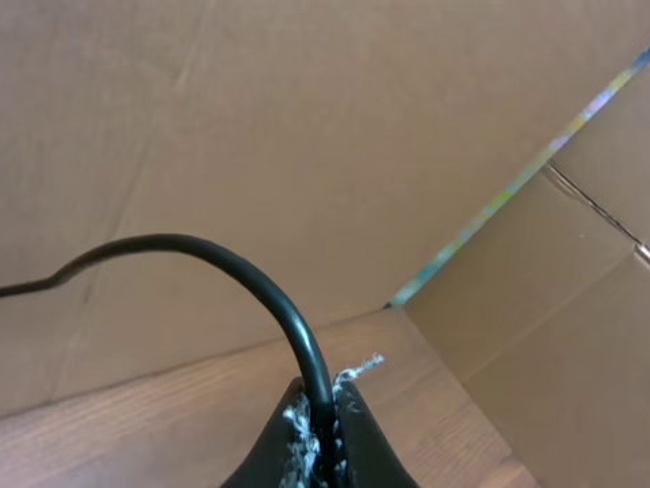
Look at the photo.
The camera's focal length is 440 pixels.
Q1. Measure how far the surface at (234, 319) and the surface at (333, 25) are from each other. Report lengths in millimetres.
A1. 409 millimetres

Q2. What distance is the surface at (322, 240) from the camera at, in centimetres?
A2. 58.9 centimetres

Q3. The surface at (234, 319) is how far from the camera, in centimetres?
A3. 61.2 centimetres

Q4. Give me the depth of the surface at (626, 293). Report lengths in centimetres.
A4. 74.9 centimetres

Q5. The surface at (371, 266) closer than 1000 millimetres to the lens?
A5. yes

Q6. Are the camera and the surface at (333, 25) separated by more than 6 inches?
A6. yes

